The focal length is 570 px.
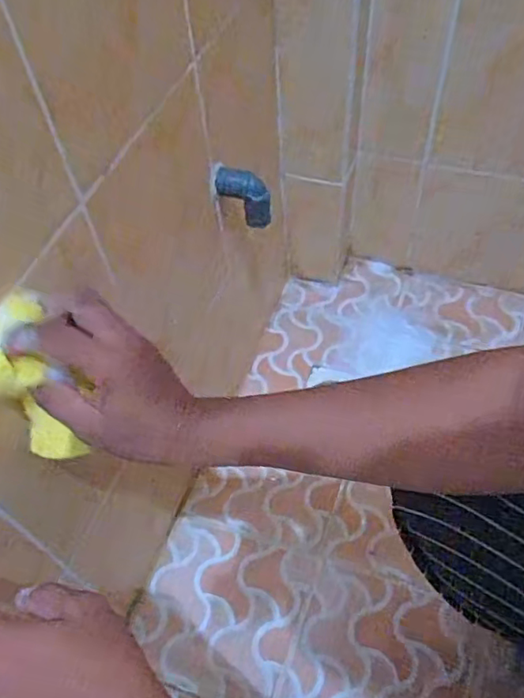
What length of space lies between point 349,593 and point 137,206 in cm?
62.2

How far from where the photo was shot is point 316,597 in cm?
66.0

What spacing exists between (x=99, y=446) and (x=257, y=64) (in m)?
0.584

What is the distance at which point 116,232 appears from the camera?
0.905 metres

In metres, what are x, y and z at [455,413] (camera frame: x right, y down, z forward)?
(0.116, 0.041, 0.334)

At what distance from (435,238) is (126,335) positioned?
68.6 centimetres

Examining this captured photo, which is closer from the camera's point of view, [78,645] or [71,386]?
[78,645]

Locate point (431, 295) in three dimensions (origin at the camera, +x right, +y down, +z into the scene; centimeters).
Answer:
(29.2, -8.1, 98.7)

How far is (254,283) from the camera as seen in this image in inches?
39.09

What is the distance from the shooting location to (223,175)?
63.9 centimetres

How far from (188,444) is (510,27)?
2.102ft

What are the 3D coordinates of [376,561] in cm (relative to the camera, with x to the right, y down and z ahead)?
(14.4, 27.0, 67.4)

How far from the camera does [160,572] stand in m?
0.692

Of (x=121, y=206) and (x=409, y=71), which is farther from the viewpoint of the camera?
(x=121, y=206)

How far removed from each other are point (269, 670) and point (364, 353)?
1.627ft

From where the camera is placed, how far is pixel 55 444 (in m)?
0.398

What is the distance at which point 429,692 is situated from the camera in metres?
0.577

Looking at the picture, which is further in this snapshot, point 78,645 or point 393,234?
point 393,234

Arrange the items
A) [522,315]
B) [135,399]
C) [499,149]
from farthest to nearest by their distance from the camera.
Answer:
1. [522,315]
2. [499,149]
3. [135,399]

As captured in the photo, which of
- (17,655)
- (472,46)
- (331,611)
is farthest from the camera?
(472,46)

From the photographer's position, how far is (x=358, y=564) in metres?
0.675

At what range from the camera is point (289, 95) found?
0.801 meters

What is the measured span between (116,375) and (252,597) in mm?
423
